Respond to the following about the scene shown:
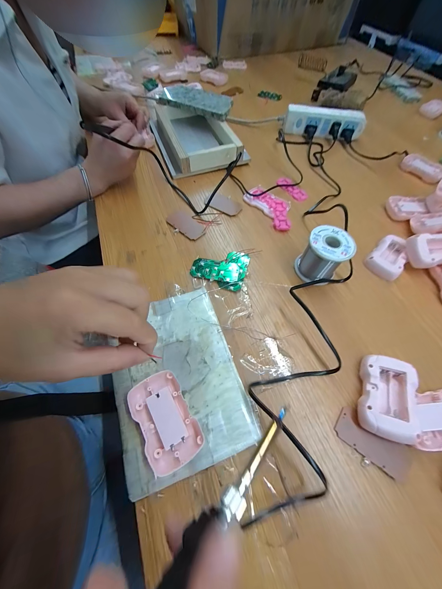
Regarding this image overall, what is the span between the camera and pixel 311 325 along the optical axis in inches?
11.73

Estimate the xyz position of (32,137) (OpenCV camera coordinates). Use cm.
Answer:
(-31.8, -26.5, 36.0)

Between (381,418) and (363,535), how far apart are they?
105 mm

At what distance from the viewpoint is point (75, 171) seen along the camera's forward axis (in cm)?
37.2

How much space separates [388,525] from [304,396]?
127 mm

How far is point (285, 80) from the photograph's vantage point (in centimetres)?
73.7

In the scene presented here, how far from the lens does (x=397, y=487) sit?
215 mm

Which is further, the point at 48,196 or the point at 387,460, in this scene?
the point at 48,196

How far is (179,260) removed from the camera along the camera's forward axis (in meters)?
0.345

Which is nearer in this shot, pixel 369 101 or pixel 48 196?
pixel 48 196

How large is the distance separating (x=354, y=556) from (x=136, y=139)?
0.629 m

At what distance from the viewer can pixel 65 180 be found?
37.7 centimetres

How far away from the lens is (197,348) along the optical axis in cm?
27.2

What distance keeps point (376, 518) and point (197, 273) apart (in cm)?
33.6

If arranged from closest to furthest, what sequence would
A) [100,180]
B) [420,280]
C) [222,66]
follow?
[420,280], [100,180], [222,66]

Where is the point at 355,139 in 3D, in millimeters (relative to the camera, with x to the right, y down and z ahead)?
(343, -396, 543)

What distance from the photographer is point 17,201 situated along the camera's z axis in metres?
0.360

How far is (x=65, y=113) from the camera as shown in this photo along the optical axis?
0.406 m

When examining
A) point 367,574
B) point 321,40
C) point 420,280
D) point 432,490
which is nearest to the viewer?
point 367,574

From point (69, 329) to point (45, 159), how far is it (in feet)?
1.497

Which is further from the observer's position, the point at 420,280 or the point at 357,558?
the point at 420,280

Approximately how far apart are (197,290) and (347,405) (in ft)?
0.779

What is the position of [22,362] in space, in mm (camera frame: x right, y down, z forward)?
(-110, 38, 118)
